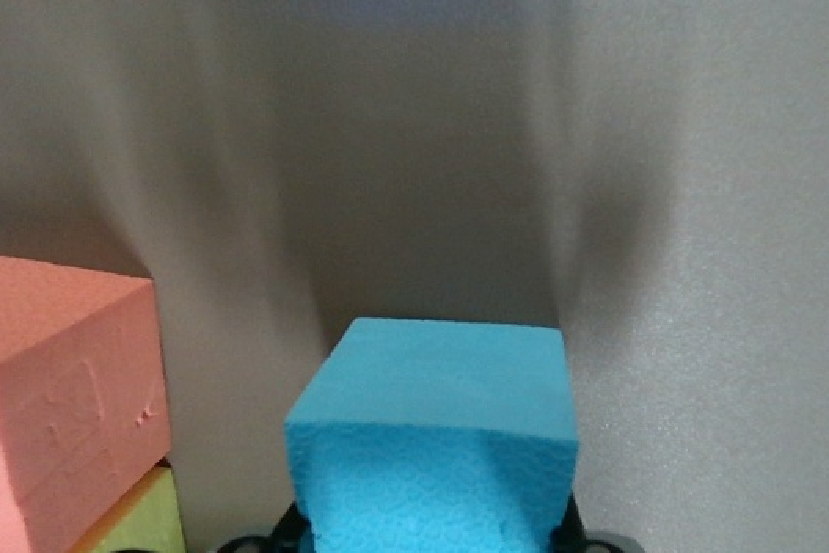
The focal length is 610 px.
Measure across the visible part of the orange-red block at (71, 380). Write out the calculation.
True span ~ 7.9 cm
Endpoints: (71, 267), (71, 547)
Span in pixels = 547 - 267 = 280 px
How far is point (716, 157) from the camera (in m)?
0.15
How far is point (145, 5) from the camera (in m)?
0.16
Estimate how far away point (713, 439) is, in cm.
17.9
